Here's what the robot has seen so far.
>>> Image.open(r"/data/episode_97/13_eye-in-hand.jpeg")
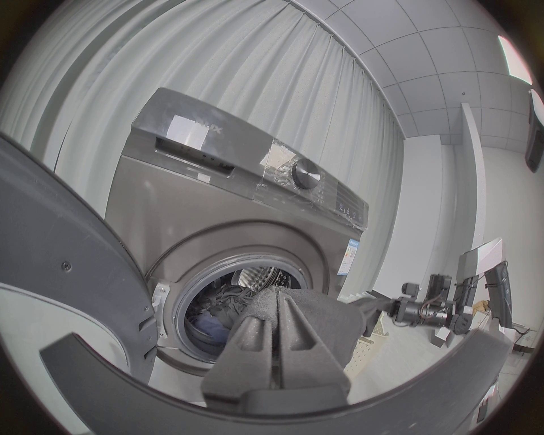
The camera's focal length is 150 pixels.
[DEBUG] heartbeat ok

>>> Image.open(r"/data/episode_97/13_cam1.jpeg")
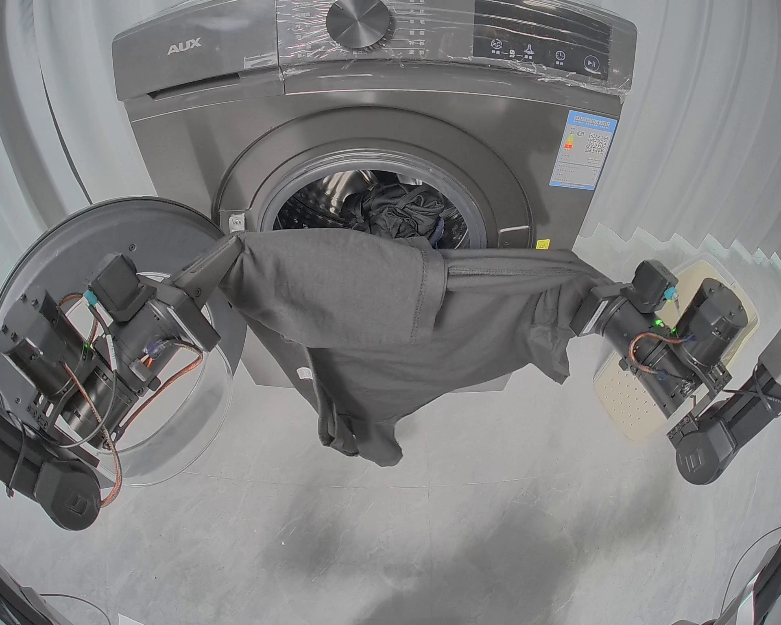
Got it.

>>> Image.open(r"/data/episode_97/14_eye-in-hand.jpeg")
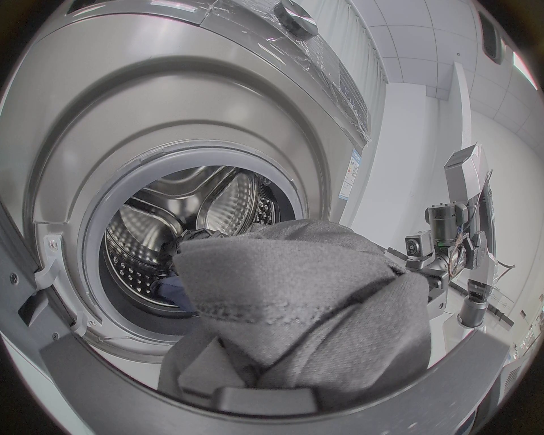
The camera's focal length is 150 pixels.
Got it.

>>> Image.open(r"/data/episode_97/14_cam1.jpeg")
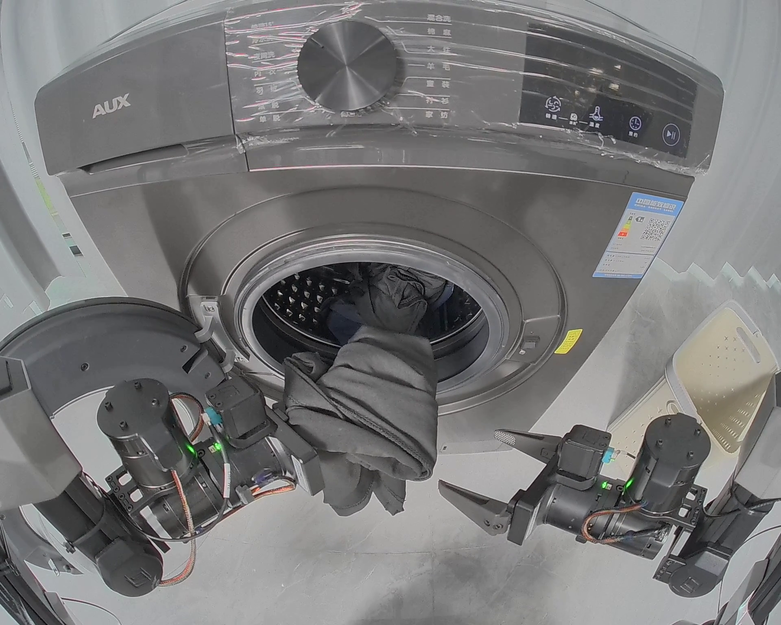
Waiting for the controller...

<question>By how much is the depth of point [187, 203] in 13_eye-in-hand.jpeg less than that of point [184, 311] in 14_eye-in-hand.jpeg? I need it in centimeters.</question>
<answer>4.1 cm</answer>
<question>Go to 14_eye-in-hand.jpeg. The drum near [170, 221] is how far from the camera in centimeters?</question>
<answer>35.5 cm</answer>
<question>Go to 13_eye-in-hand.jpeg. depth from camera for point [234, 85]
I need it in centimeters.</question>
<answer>64.8 cm</answer>
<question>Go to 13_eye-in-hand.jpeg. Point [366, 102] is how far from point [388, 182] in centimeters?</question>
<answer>109.0 cm</answer>
